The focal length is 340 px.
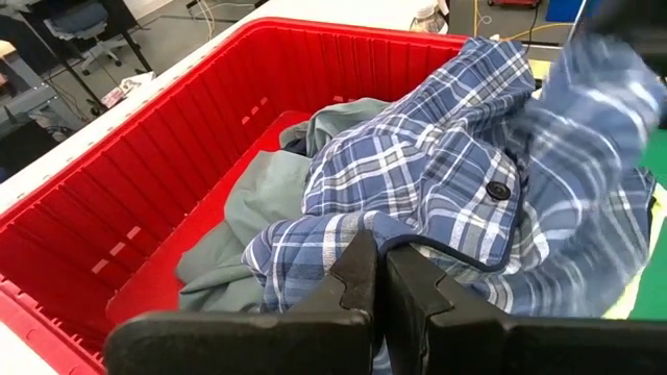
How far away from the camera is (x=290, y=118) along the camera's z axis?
2.389ft

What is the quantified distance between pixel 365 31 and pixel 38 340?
52.9 cm

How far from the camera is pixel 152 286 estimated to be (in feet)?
1.690

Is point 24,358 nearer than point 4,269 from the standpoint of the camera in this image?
No

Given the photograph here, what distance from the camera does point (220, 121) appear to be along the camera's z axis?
1.966 feet

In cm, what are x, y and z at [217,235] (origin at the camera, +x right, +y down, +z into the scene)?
(-17.8, 6.8, 50.3)

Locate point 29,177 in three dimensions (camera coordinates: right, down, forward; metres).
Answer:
(-0.675, -0.029, 0.734)

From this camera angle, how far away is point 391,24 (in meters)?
1.004

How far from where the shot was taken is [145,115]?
47.7 centimetres

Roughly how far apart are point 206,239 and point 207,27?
139.28 inches

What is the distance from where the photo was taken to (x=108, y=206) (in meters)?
0.469

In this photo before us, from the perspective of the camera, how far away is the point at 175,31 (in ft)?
11.574

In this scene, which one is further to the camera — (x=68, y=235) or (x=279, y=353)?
(x=68, y=235)

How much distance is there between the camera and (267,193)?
466 millimetres

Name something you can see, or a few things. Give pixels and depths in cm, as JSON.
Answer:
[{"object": "grey-blue garment", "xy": [261, 198], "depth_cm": 46.7}, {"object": "bin", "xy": [115, 198], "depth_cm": 47.3}]

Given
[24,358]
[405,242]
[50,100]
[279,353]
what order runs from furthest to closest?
1. [50,100]
2. [24,358]
3. [405,242]
4. [279,353]

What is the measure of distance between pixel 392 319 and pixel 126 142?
0.495 m

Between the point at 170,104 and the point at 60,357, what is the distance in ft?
1.170
